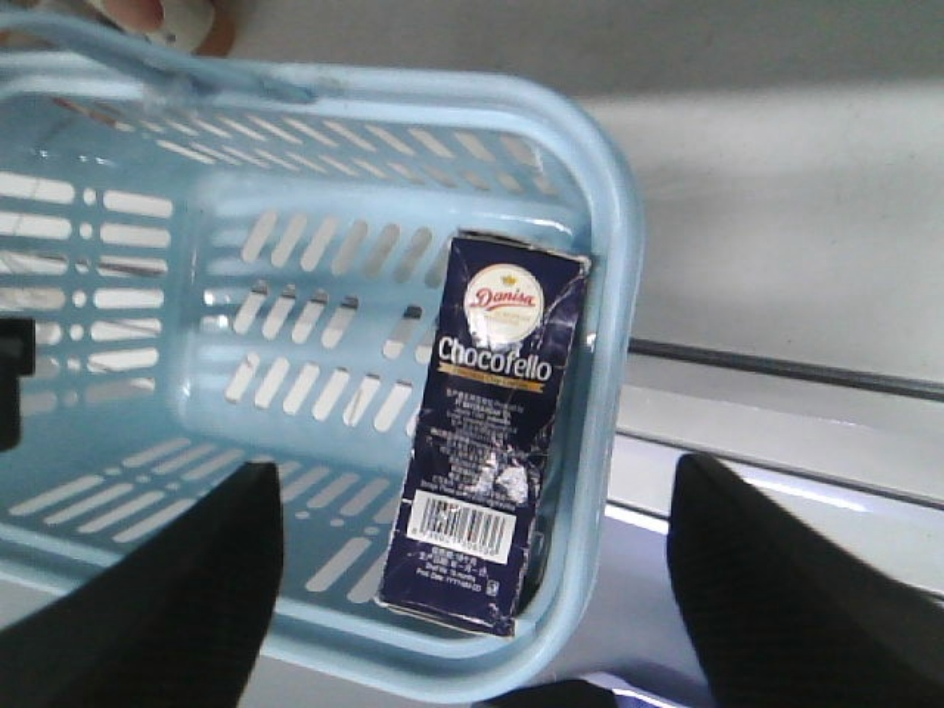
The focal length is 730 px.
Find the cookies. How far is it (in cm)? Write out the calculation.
Pixel: (494, 428)
Edges: (448, 624), (527, 245)
Size in pixels = √((527 − 448)² + (624 − 245)²) = 387 px
True size ≈ 11.3 cm
Depth = focal length × true size ÷ size in pixels = 730 × 11.3 ÷ 387 = 21.3 cm
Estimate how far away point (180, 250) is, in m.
0.397
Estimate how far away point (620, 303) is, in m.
0.197
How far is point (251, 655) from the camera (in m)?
0.105
